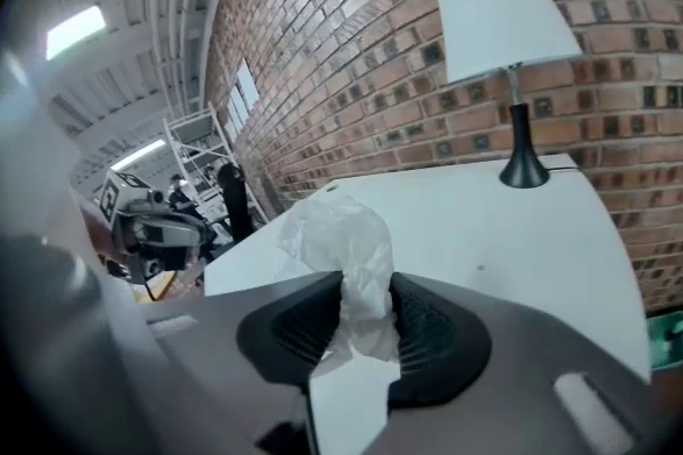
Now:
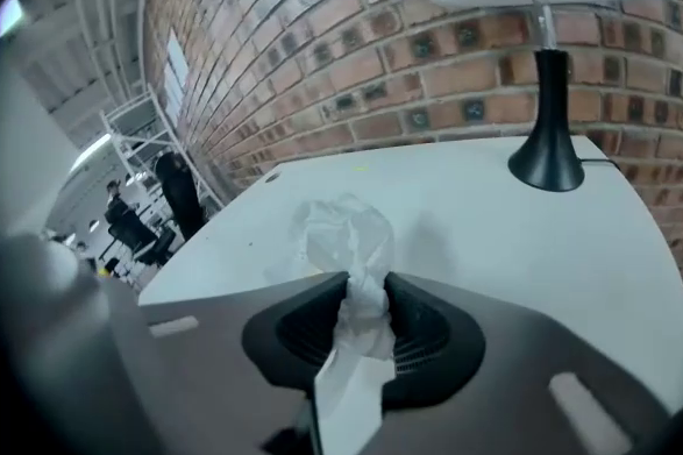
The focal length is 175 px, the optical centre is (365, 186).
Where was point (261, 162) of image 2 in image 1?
[317, 178]
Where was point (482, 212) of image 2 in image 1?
[477, 199]
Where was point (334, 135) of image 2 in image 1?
[383, 159]
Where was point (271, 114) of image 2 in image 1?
[334, 141]
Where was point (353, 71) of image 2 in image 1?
[400, 115]
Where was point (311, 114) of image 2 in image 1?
[367, 143]
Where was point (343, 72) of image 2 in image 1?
[394, 116]
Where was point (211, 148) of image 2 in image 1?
[268, 163]
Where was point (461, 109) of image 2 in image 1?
[473, 141]
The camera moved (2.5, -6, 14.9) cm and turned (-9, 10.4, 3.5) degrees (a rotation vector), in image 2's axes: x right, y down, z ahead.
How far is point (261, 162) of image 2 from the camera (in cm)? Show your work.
Match in image 1: (317, 178)
Lens distortion: too large to triangulate
Depth by eye ≈ 68.7 cm
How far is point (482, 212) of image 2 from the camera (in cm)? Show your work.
Match in image 1: (477, 199)
Lens distortion: too large to triangulate
Depth by eye ≈ 15.6 cm
